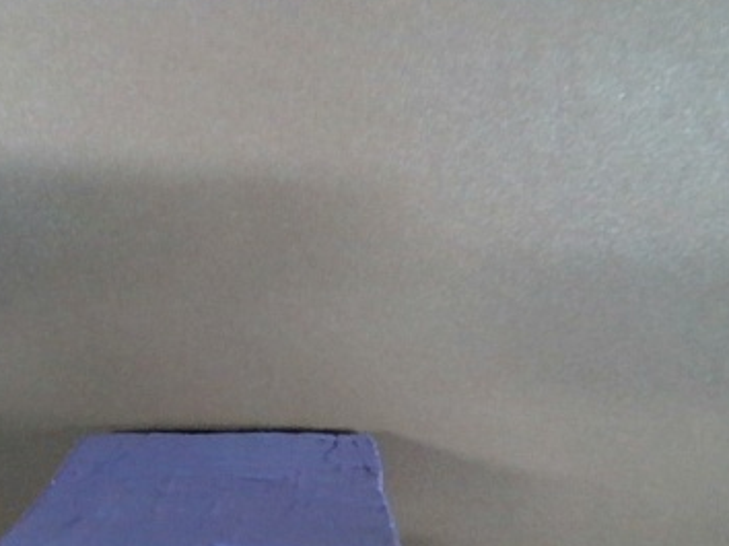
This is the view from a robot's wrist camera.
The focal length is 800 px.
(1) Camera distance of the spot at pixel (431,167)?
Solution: 0.166 metres.
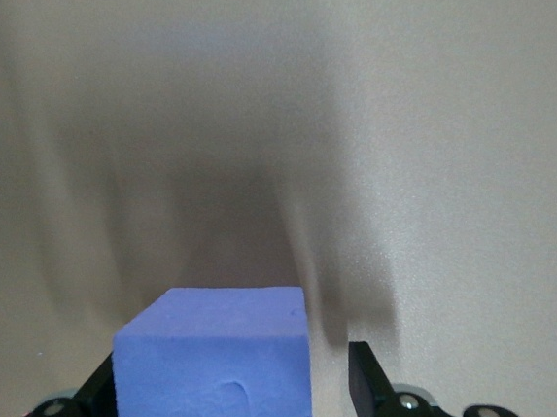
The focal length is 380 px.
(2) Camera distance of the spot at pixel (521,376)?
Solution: 0.160 metres.
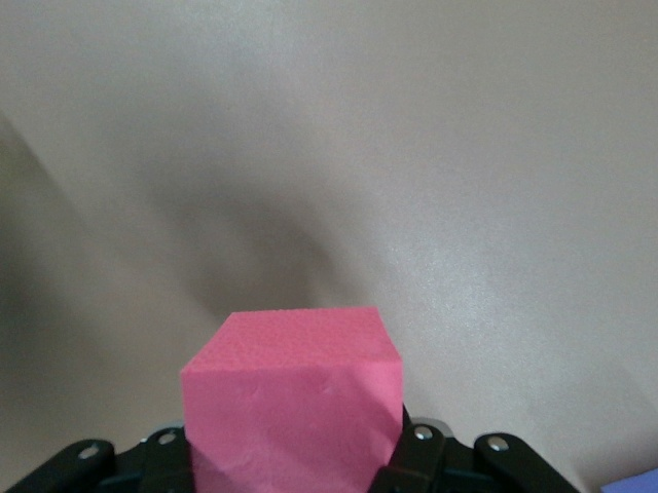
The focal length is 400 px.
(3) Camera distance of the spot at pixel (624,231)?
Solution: 0.243 metres.
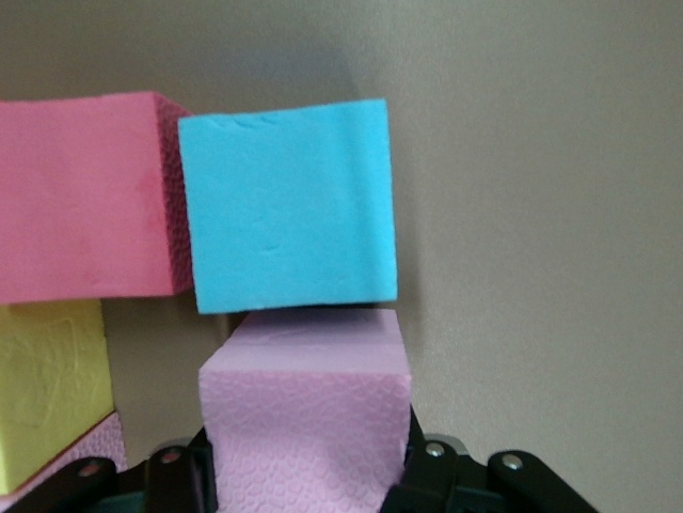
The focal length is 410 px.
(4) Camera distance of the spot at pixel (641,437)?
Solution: 0.187 metres.
